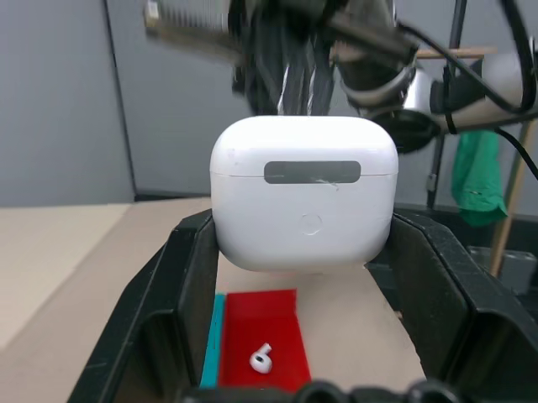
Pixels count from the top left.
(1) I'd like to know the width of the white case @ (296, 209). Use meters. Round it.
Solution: Roughly 0.05 m.
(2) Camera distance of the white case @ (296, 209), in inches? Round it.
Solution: Roughly 3 in.
